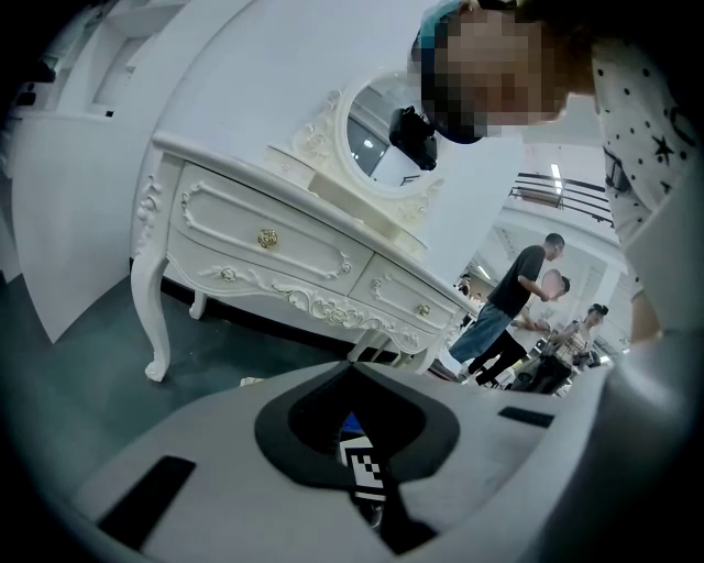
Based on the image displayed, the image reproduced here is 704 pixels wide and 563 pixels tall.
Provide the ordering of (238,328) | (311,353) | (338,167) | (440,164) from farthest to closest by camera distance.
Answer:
1. (311,353)
2. (238,328)
3. (440,164)
4. (338,167)

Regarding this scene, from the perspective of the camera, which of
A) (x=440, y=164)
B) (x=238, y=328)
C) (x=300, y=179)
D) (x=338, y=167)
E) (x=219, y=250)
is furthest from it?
(x=238, y=328)

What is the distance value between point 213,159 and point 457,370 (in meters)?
1.146

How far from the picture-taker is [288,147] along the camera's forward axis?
1.566 feet

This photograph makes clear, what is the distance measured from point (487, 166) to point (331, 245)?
1.091 meters

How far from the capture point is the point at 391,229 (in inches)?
24.14

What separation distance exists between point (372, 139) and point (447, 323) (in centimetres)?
74.7

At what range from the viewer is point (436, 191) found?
2.220 ft

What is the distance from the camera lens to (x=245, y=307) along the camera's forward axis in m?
0.784

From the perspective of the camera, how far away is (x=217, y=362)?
0.578 metres

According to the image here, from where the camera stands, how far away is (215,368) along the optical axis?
54.9 centimetres

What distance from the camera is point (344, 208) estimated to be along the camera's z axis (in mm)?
554

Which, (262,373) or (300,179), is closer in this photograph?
(300,179)

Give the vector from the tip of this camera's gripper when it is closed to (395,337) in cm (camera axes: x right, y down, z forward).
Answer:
(12.5, 10.6, 34.6)

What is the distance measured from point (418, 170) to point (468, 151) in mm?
342

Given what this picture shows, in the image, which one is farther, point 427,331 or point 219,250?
point 427,331

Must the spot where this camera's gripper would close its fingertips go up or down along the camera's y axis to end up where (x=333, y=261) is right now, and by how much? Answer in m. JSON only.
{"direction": "up", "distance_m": 0.094}

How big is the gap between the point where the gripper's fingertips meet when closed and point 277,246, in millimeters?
237

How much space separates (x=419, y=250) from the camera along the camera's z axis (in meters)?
0.658

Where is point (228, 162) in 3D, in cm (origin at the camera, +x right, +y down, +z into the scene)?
(-17.1, -16.9, 17.3)

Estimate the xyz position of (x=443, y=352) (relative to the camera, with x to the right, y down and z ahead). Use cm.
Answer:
(51.2, 38.3, 79.0)

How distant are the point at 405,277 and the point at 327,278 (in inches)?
7.07

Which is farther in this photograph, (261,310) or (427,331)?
(261,310)

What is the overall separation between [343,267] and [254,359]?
71.7cm

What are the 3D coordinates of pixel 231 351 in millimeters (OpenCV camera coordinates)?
(-563, 333, 665)

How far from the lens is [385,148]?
57.5 cm

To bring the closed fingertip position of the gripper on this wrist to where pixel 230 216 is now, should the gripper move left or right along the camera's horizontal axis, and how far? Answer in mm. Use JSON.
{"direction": "left", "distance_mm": 193}
